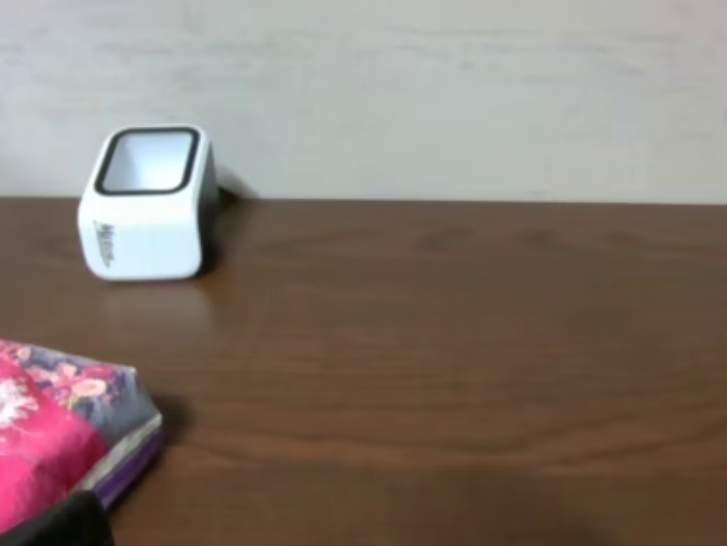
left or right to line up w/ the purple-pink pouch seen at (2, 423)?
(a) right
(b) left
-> (b) left
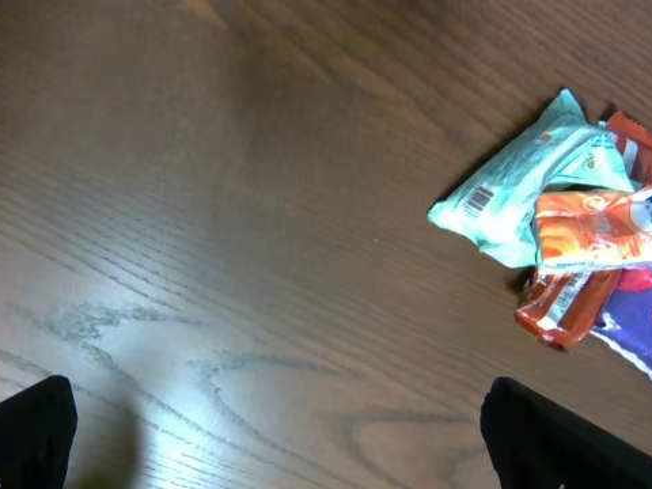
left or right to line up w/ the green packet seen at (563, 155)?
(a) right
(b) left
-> (a) right
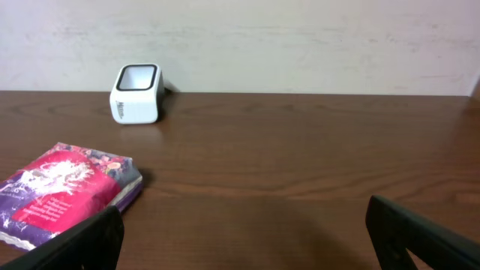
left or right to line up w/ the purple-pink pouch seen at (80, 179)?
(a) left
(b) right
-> (a) left
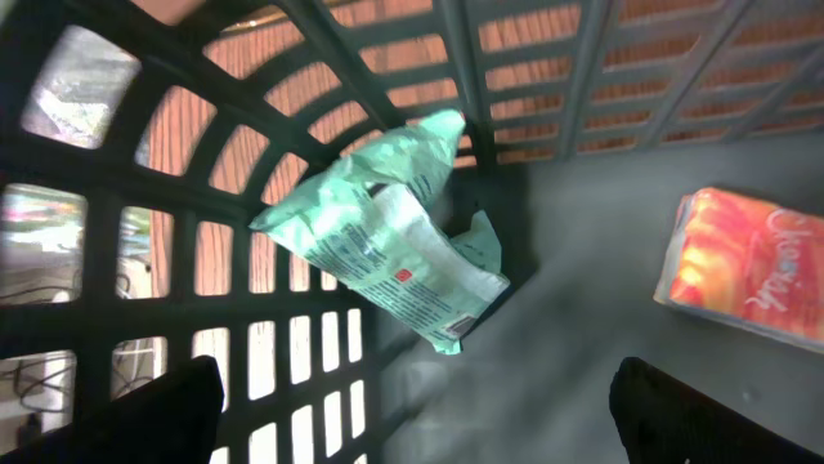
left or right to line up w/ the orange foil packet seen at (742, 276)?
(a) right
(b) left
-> (a) right
